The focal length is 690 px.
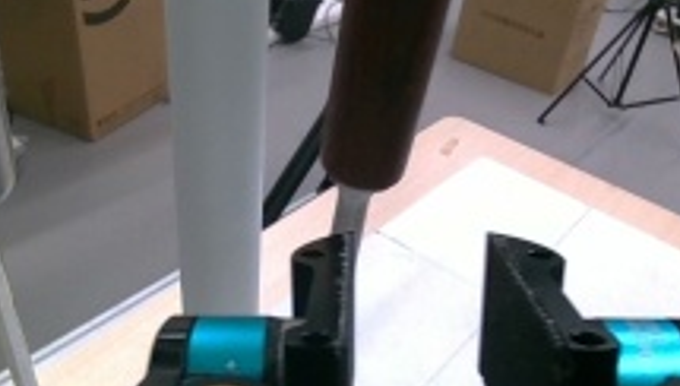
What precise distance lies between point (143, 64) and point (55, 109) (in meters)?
0.263

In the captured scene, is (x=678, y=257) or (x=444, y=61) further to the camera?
(x=444, y=61)

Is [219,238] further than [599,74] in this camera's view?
No

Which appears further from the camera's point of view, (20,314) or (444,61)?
(444,61)

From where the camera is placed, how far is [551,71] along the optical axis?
2.342 m

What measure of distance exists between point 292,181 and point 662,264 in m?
1.056

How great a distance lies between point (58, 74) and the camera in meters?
1.765

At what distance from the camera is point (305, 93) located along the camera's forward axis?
2200 millimetres

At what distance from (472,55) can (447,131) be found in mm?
1765

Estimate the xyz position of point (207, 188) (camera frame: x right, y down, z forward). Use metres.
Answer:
(-0.027, -0.001, 0.142)

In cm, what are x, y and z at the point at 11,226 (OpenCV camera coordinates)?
(-72.9, 7.6, 152.7)

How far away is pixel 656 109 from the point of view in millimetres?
2394

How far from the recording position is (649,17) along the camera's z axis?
7.037 feet

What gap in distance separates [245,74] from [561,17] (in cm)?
230.7

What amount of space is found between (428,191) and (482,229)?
0.234 ft

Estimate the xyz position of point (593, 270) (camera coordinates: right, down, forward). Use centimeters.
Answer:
(22.9, 7.0, 61.0)

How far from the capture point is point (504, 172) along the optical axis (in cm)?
73.1

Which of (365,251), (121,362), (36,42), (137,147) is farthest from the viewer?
(137,147)

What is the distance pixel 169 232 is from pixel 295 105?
0.705 m

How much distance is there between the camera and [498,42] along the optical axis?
2.420m

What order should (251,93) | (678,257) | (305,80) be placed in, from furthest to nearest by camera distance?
(305,80) → (678,257) → (251,93)

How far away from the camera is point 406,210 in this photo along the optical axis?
0.654 metres

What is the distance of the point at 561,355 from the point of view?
7.2cm
